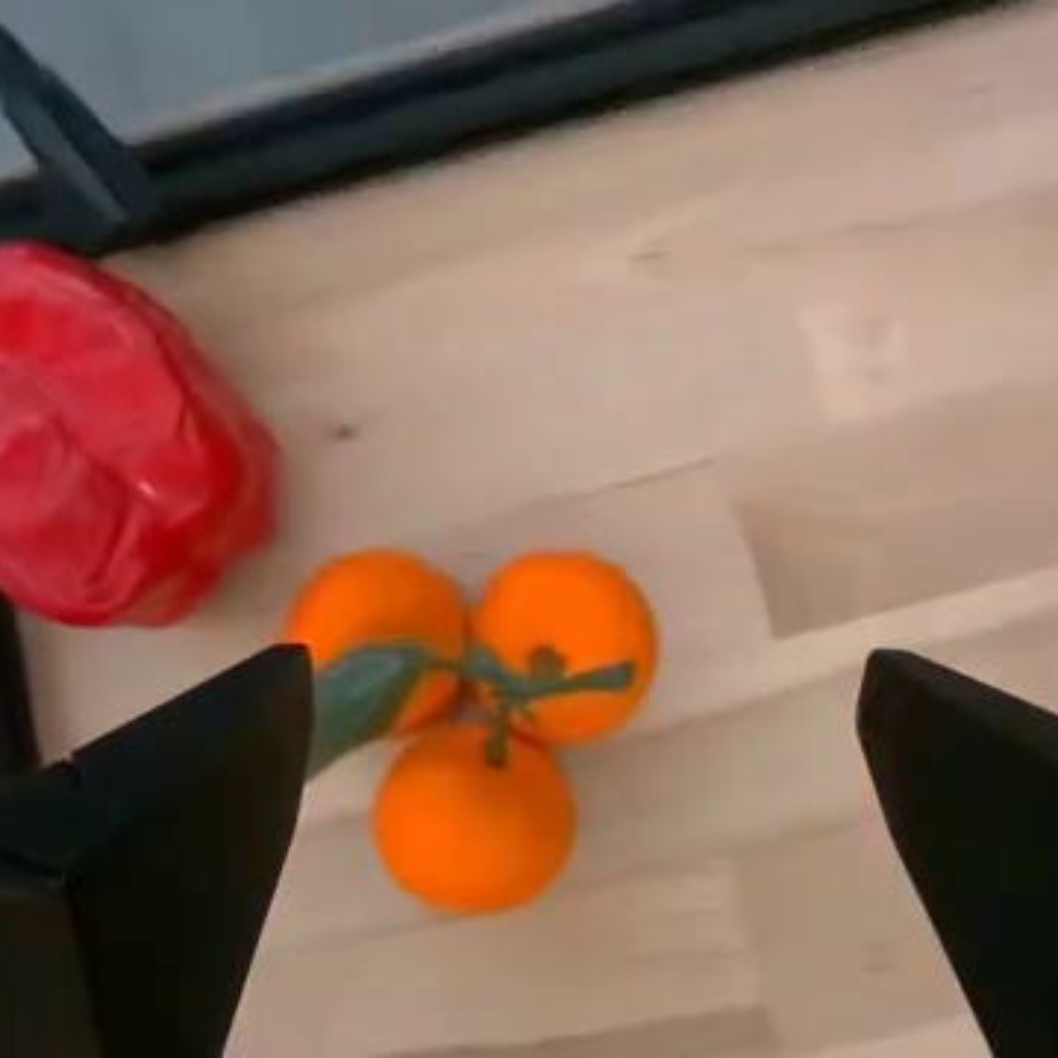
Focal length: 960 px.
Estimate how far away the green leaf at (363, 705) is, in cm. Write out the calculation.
Actual size ≈ 2.0 cm
Opposite edges: (336, 659), (381, 735)
Size in pixels = sqrt((381 - 336)^2 + (735 - 659)^2) = 88 px
Depth = focal length * actual size / size in pixels = 960 * 2.0 / 88 = 21.8 cm
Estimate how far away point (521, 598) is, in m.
0.224
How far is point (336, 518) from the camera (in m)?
0.263
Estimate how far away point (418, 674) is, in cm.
21.2
